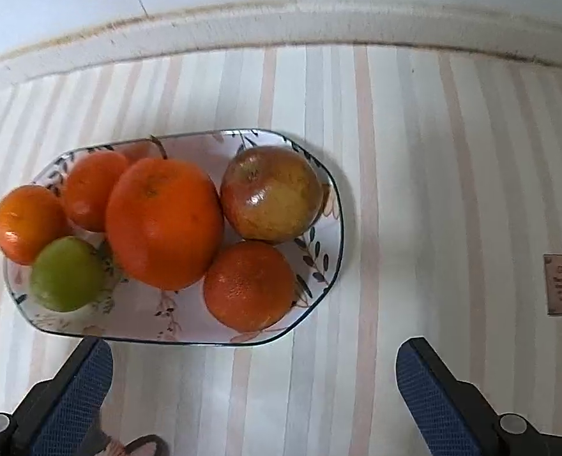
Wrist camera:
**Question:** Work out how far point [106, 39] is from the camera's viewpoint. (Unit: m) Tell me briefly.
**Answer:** Roughly 0.346 m.

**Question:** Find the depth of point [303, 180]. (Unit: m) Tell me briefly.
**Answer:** Roughly 0.239 m from the viewpoint.

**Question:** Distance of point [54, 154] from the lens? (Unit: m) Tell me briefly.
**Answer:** Approximately 0.347 m.

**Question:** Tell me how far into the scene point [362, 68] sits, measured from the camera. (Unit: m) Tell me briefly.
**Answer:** The camera is 0.340 m from point [362, 68].

